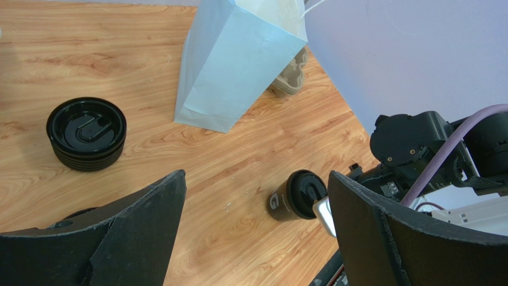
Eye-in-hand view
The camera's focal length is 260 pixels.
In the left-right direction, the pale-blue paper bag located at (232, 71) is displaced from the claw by 3.9 centimeters left.
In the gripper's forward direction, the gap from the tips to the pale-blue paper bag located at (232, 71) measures 25.3 centimeters.
